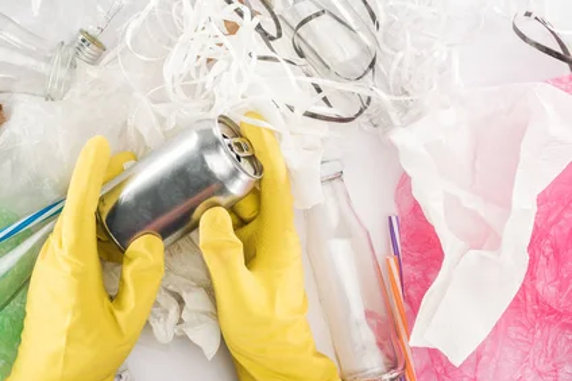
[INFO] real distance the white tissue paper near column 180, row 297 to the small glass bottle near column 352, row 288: 14 centimetres
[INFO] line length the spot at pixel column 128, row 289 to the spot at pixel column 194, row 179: 10 centimetres
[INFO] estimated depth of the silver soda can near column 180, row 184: 80 centimetres
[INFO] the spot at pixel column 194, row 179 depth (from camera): 79 centimetres
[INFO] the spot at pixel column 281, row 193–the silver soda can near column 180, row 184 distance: 9 centimetres
